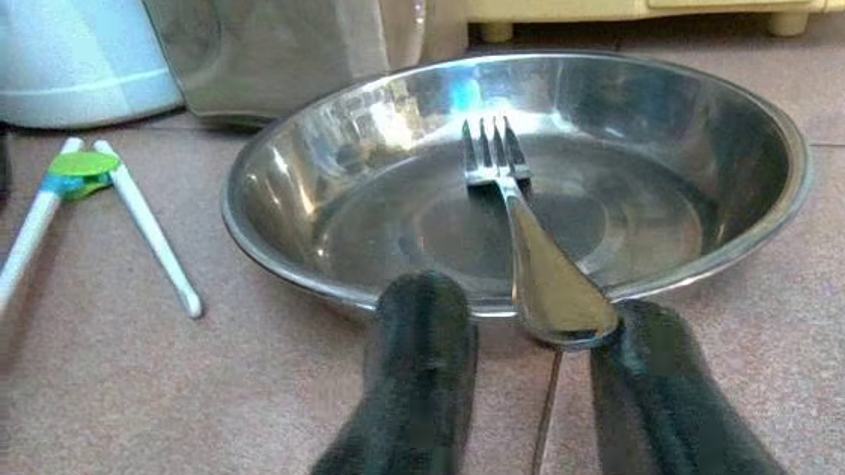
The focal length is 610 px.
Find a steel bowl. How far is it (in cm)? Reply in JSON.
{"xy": [285, 168], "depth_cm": 19.1}
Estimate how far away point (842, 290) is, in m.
0.16
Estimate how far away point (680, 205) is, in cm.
19.1
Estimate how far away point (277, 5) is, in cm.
22.5
